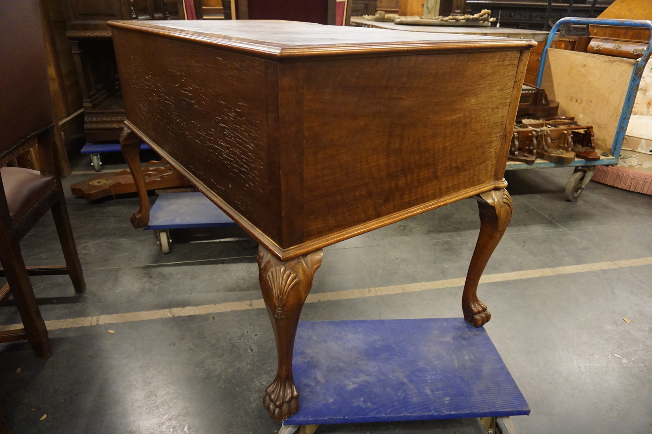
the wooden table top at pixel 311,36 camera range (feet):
5.6
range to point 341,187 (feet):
5.2
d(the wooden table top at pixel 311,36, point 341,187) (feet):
1.8
